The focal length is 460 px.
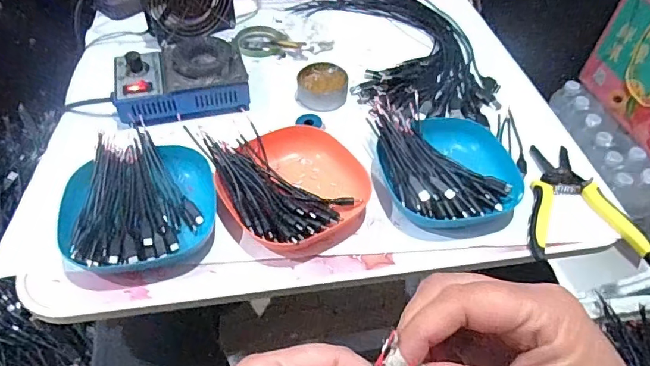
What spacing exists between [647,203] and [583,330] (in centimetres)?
96.4

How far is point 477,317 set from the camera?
0.195 m

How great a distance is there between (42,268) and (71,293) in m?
0.041

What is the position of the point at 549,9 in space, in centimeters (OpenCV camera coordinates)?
(49.5, -38.2, 102.5)

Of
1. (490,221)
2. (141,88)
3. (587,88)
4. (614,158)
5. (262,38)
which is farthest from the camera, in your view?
(587,88)

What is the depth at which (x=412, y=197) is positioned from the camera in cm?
45.8

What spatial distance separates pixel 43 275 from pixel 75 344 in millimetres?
293

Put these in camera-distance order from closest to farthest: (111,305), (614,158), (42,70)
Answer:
(111,305)
(42,70)
(614,158)

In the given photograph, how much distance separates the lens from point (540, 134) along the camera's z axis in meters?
0.551

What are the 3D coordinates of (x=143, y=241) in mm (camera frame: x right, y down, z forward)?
(-163, 52, 416)

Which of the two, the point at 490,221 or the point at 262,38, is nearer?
the point at 490,221

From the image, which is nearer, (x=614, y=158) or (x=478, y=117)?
(x=478, y=117)

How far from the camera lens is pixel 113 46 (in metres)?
0.637

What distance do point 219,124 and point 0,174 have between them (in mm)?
502

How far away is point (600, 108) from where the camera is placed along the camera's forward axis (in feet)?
3.372

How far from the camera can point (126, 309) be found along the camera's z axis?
1.284ft

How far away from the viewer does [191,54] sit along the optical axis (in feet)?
1.827

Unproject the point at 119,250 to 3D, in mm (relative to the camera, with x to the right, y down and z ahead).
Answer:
(-178, 58, 402)

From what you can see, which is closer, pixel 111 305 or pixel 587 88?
pixel 111 305

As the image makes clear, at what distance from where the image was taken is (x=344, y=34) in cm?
66.4

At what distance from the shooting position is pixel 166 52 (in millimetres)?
562

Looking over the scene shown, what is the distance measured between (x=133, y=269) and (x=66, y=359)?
346 millimetres

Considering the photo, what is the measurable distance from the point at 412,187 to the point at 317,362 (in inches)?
10.78
